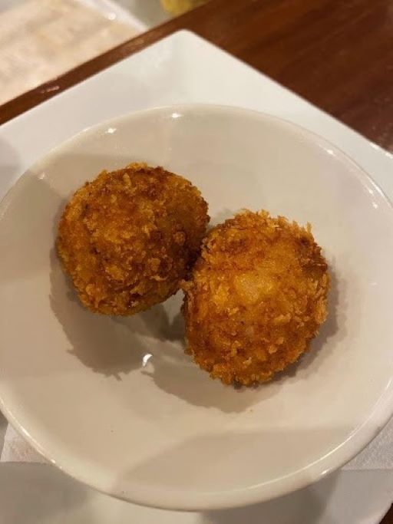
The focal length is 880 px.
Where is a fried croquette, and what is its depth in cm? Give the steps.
Location: (254, 297)
Edge pixels: (225, 383), (283, 217)
Size in the image = √((283 - 225)² + (383 - 217)²) = 176 px
Real size ≈ 5.3 cm
Distance = focal length · real size / size in the image = 880 · 5.3 / 176 = 26.5 cm
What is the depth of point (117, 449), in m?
0.247
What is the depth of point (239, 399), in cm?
26.8
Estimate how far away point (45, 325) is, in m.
0.271
